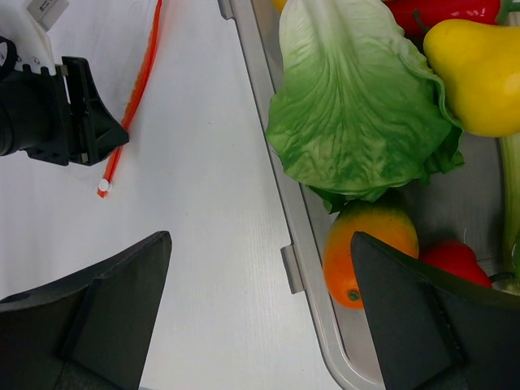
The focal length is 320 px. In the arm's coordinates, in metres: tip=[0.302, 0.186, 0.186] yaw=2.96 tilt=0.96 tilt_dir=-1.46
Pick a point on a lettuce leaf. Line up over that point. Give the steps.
Lettuce leaf: at (361, 123)
Spot straight below the gripper: (307, 228)
Error right in the image ≈ 0.040 m
Error up in the image ≈ 0.067 m
Image right, in the arm's axes = (cos(yaw), sin(yaw)) = (cos(2.96), sin(2.96)) = (-0.984, 0.181)
Image up, in the arm's axes = (-sin(yaw), cos(yaw)) = (-0.181, -0.984)
Move = error right × image right + error up × image up = 0.040 × (-0.984, 0.181) + 0.067 × (-0.181, -0.984) = (-0.051, -0.059) m
Goal = tip + move = (0.302, 0.186) + (-0.051, -0.059) = (0.251, 0.127) m
Distance to move = √((-0.051)² + (-0.059)²) = 0.078 m
Lined up to begin with (within 0.02 m)? 0.078 ≥ 0.02, so no
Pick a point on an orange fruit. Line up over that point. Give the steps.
Orange fruit: at (383, 218)
Spot straight below the gripper: (307, 228)
Error right in the image ≈ 0.052 m
Error up in the image ≈ 0.008 m
Image right, in the arm's axes = (cos(yaw), sin(yaw)) = (cos(2.96), sin(2.96)) = (-0.984, 0.181)
Image up, in the arm's axes = (-sin(yaw), cos(yaw)) = (-0.181, -0.984)
Move = error right × image right + error up × image up = 0.052 × (-0.984, 0.181) + 0.008 × (-0.181, -0.984) = (-0.053, 0.002) m
Goal = tip + move = (0.302, 0.186) + (-0.053, 0.002) = (0.249, 0.188) m
Distance to move = √((-0.053)² + 0.002²) = 0.053 m
Lined up to begin with (within 0.02 m)? 0.053 ≥ 0.02, so no
